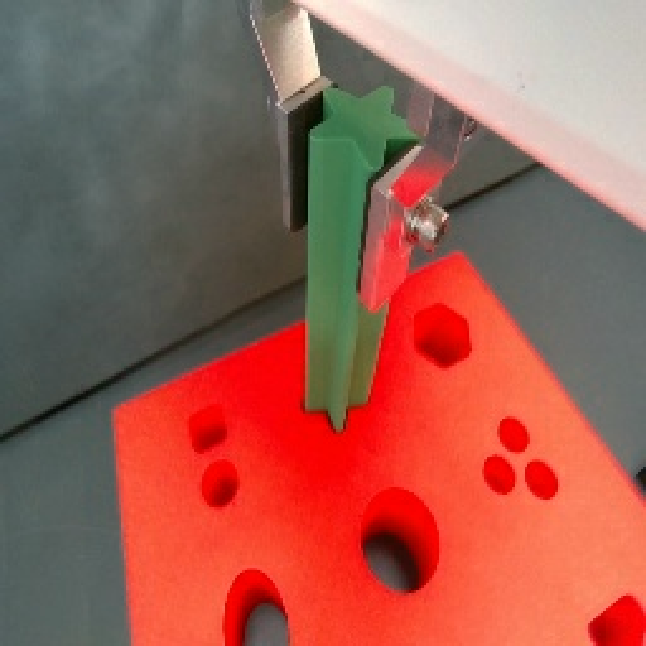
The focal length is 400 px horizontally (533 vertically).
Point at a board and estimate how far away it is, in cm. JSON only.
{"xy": [304, 508], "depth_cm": 18.8}
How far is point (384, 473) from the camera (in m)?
0.20
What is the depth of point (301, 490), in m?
0.19
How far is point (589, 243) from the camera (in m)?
0.34
